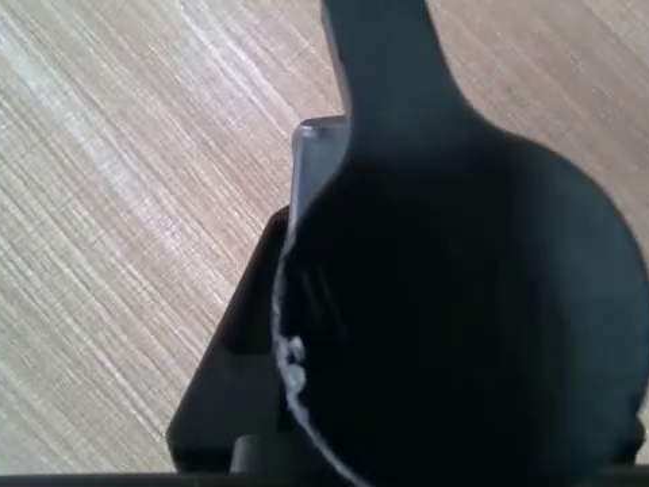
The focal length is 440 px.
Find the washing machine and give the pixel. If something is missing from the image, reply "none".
none
Point to the counter. If something is missing from the image, reply "none".
62,203
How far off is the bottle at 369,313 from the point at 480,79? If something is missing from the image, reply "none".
none
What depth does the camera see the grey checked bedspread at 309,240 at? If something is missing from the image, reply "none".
none
